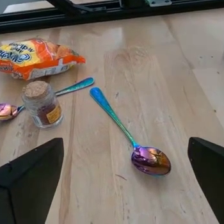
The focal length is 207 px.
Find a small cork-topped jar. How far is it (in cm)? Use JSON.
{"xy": [41, 104], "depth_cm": 25.0}
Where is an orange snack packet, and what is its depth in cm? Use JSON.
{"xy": [31, 58], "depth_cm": 30.4}
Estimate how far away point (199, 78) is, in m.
0.32
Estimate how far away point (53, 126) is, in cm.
27.8
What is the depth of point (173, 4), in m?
0.46
